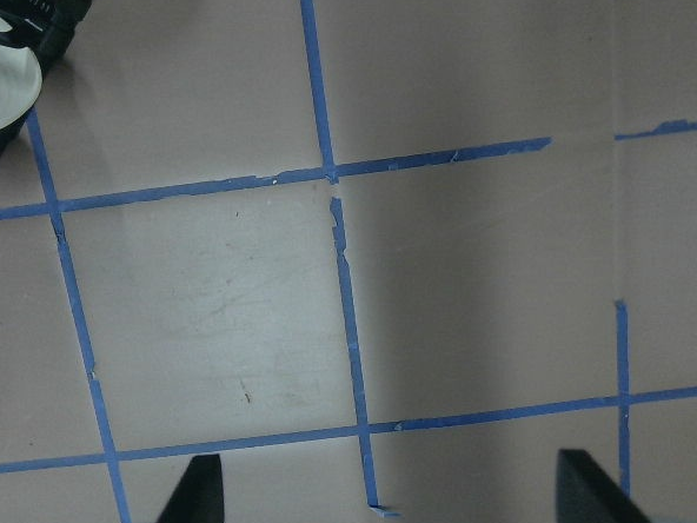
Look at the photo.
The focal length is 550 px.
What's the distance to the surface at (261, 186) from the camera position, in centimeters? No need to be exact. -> ~47 centimeters
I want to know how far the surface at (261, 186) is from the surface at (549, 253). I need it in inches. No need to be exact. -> ~10 inches
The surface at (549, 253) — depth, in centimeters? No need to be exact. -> ~48 centimeters
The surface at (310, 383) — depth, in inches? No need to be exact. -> ~20 inches
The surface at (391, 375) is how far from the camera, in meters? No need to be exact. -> ~0.50 meters
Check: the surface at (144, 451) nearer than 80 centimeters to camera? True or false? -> True
